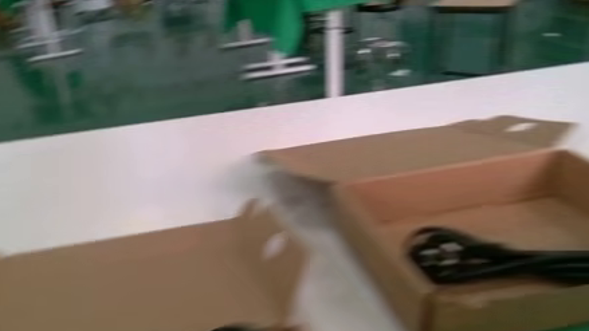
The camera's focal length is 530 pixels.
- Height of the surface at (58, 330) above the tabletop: 3.0 centimetres
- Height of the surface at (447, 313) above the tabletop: 3.9 centimetres
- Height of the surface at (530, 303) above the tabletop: 3.5 centimetres
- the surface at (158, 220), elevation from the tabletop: 0.0 centimetres
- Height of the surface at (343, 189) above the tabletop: 5.1 centimetres
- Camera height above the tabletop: 28.1 centimetres
